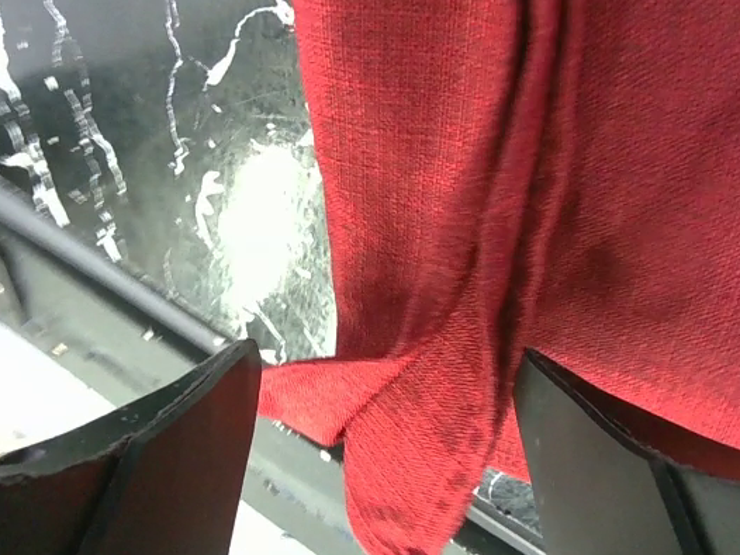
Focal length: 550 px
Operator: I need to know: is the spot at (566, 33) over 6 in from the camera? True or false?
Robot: False
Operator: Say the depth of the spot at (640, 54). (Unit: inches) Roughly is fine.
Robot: 4
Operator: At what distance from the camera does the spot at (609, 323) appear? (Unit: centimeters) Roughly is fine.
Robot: 14
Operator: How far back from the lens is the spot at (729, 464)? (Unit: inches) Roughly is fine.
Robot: 3
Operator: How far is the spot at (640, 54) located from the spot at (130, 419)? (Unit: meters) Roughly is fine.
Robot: 0.11
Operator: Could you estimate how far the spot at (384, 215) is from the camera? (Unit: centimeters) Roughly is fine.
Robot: 14
